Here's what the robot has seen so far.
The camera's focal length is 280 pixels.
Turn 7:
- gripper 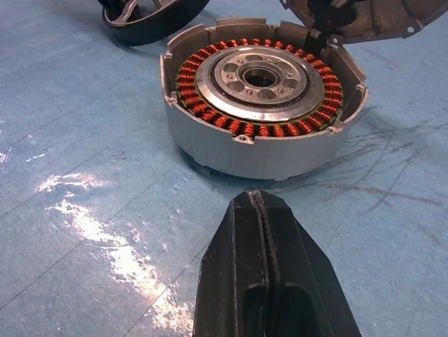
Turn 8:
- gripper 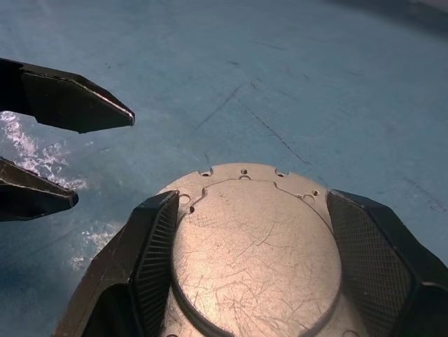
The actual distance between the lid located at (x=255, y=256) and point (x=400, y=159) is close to 6.7 inches.
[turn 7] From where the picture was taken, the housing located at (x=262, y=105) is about 4.9 inches away.
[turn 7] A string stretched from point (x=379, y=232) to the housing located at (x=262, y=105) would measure 2.9 inches.
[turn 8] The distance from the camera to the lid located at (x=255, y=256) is 3.5 inches.
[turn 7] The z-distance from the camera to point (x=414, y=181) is 5.2 inches.
